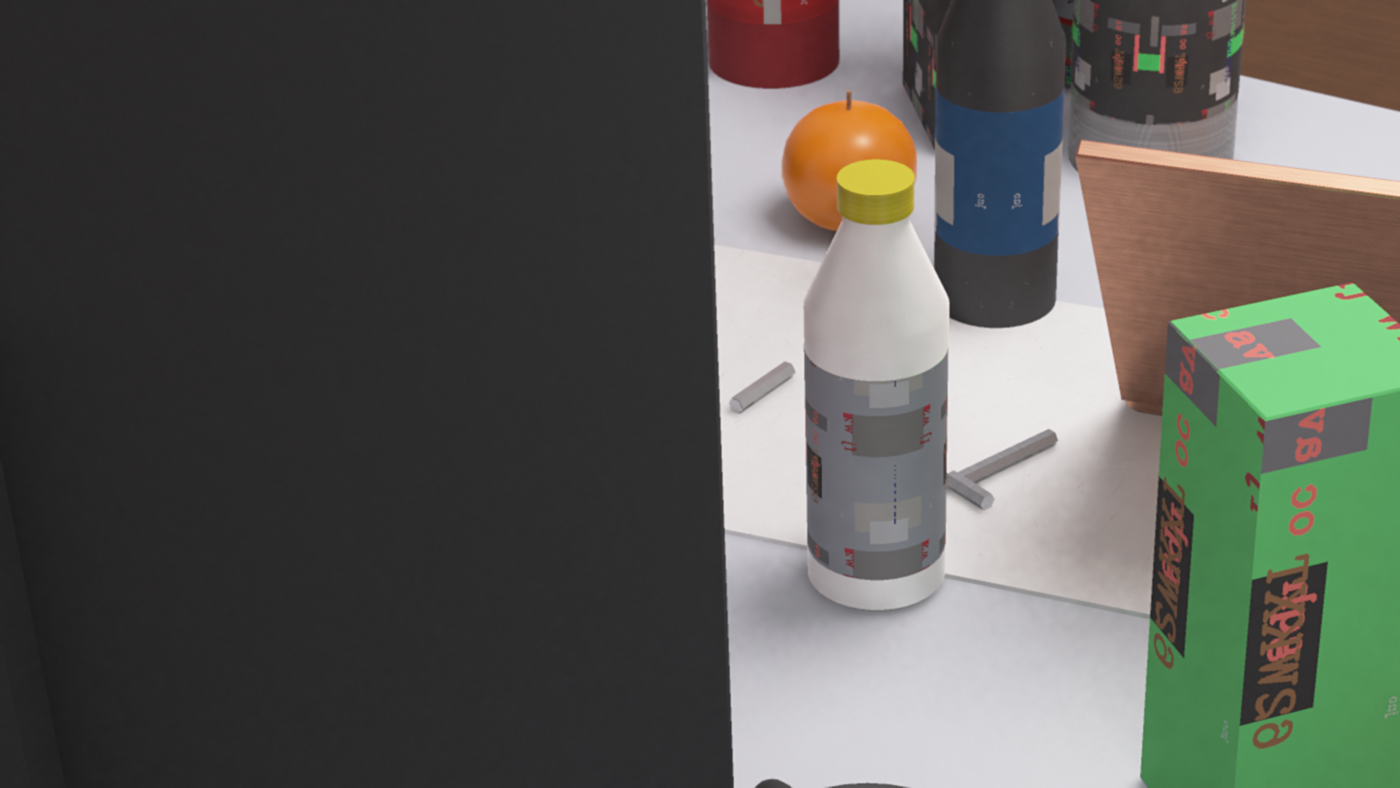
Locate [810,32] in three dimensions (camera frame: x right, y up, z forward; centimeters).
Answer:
(6.2, 20.4, 157.5)

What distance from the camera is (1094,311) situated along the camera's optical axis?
1.356 metres

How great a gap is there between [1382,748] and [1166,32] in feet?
1.711

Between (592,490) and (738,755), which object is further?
(738,755)

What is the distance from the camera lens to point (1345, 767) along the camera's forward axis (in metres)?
0.993

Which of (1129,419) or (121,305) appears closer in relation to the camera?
(121,305)

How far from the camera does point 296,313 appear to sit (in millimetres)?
822

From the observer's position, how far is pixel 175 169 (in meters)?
0.801

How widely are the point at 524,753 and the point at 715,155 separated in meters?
0.670

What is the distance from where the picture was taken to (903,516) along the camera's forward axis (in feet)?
3.713

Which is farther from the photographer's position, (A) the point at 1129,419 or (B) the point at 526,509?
(A) the point at 1129,419

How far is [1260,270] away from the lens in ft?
3.710

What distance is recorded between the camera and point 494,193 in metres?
0.792

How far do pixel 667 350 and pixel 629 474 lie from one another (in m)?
0.046

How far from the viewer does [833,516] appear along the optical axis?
1.138 metres

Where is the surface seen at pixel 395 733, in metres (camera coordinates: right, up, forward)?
(-0.098, -0.109, 0.901)

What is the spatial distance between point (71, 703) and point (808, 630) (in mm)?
344
